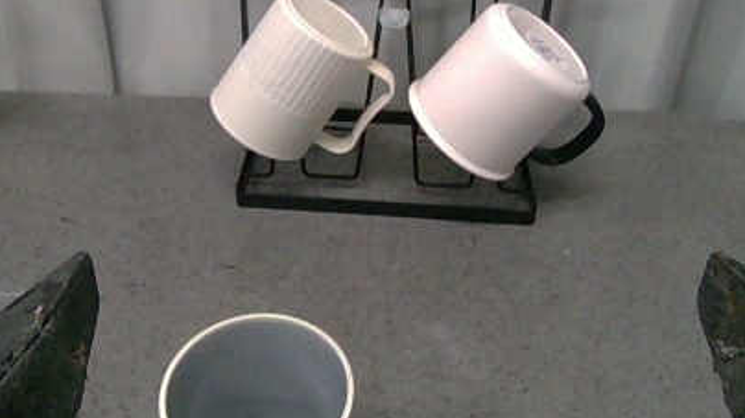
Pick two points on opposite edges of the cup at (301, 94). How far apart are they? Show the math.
Actual size ≈ 11.4 cm
Edges: (260, 154), (353, 19)
Size in the image = √((353 − 260)² + (154 − 19)²) = 164 px
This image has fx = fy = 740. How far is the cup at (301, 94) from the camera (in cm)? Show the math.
Distance = focal length × actual size / size in the image = 740 × 11.4 / 164 = 51.4 cm
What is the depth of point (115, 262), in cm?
50.4
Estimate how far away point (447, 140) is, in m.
0.483
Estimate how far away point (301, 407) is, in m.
0.367
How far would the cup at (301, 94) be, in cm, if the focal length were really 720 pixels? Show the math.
Distance = focal length × actual size / size in the image = 720 × 11.4 / 164 = 50.0 cm
